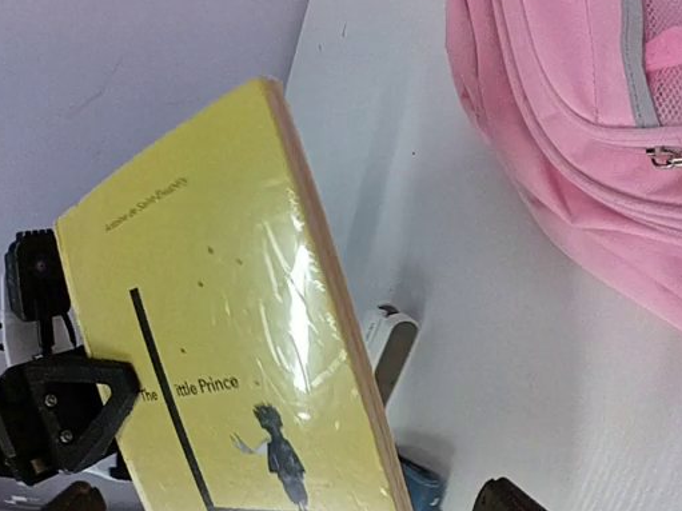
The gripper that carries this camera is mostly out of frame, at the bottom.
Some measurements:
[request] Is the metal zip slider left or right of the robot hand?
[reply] Right.
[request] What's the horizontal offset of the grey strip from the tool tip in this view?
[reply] 4.8 inches to the right.
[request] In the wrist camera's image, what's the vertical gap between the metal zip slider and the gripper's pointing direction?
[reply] 2.8 inches up.
